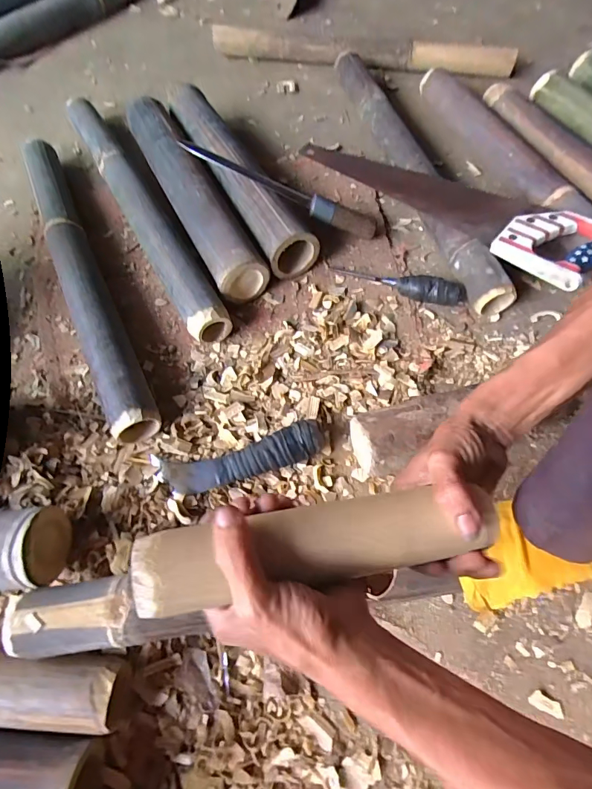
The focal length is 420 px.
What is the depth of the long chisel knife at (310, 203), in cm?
65.7
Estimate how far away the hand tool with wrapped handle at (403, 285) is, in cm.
63.1
